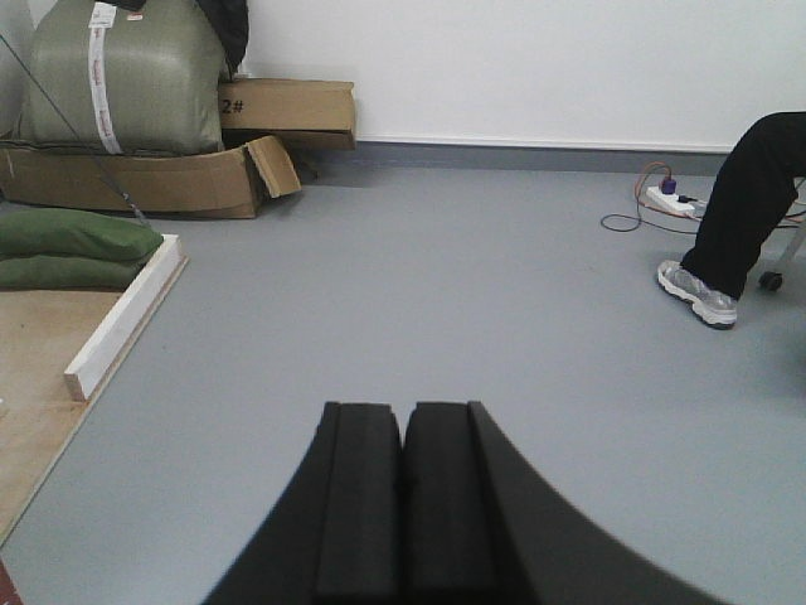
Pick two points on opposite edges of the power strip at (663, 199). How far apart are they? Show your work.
True size ≈ 19.0 cm
Opposite edges: (646, 193), (693, 211)
Size in the image = √((693 − 646)² + (211 − 193)²) = 50 px
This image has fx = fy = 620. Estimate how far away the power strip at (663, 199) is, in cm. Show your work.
Depth = focal length × true size / size in the image = 620 × 19.0 / 50 = 235.6 cm
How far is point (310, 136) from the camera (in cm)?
236.0
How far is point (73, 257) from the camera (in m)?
1.769
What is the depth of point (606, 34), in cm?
239.8
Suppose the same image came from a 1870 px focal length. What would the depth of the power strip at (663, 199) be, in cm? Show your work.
Depth = focal length × true size / size in the image = 1870 × 19.0 / 50 = 710.6 cm
